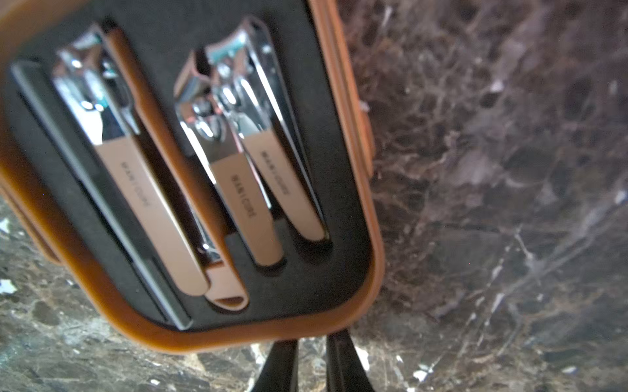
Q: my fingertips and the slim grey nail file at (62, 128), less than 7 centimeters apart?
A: no
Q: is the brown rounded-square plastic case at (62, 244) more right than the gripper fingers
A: no
